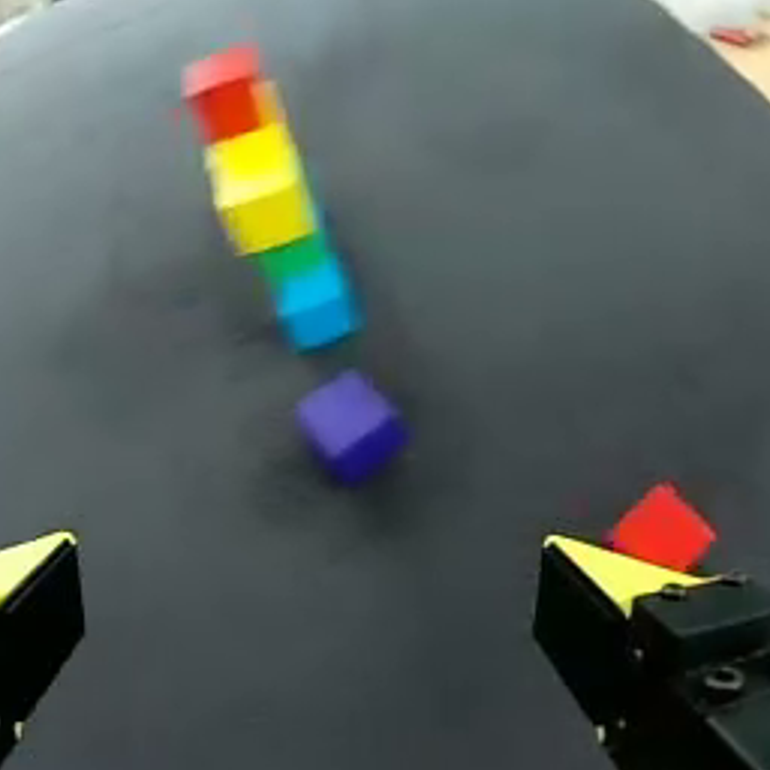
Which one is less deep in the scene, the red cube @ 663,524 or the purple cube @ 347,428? the red cube
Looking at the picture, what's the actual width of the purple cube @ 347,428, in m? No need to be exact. 0.04 m
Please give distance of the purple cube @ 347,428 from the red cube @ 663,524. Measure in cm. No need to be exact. 13 cm
